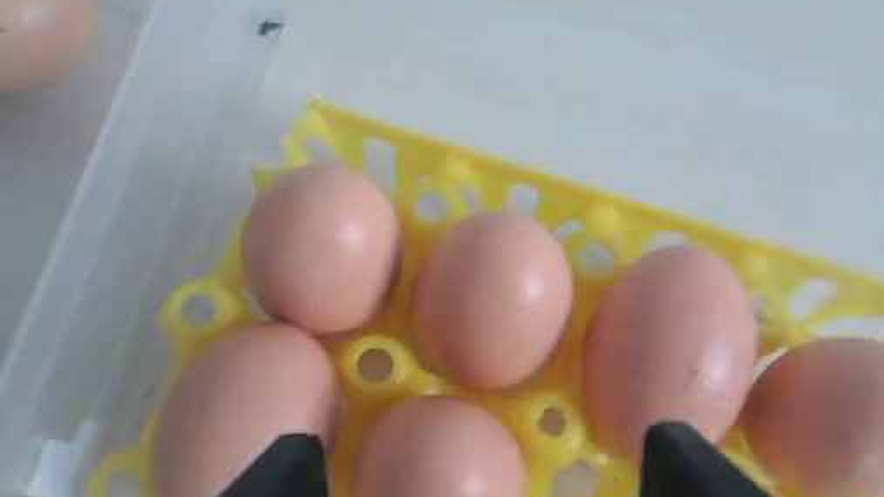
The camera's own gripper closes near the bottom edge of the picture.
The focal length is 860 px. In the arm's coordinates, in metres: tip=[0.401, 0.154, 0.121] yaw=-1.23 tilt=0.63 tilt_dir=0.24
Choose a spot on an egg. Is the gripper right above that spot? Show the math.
Egg: at (436, 482)
Spot straight below the gripper: (447, 493)
Gap right in the image ≈ -0.002 m
Gap up in the image ≈ 0.002 m
Image right, in the arm's axes = (cos(yaw), sin(yaw)) = (cos(-1.23), sin(-1.23)) = (0.334, -0.942)
Image up, in the arm's axes = (-sin(yaw), cos(yaw)) = (0.942, 0.334)
Move = gap right × image right + gap up × image up = -0.002 × (0.334, -0.942) + 0.002 × (0.942, 0.334) = (0.001, 0.003) m
New position = tip + move = (0.401, 0.154) + (0.001, 0.003) = (0.402, 0.157) m
Distance to move = √(0.001² + 0.003²) = 0.003 m
Lined up (within 0.02 m)? 0.003 < 0.02, so yes
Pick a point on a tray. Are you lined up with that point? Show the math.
Tray: at (328, 133)
Spot straight below the gripper: (447, 493)
Gap right in the image ≈ -0.036 m
Gap up in the image ≈ 0.106 m
Image right, in the arm's axes = (cos(yaw), sin(yaw)) = (cos(-1.23), sin(-1.23)) = (0.334, -0.942)
Image up, in the arm's axes = (-sin(yaw), cos(yaw)) = (0.942, 0.334)
Move = gap right × image right + gap up × image up = -0.036 × (0.334, -0.942) + 0.106 × (0.942, 0.334) = (0.088, 0.069) m
New position = tip + move = (0.401, 0.154) + (0.088, 0.069) = (0.489, 0.223) m
Distance to move = √(0.088² + 0.069²) = 0.112 m
Lined up (within 0.02 m)? 0.112 ≥ 0.02, so no
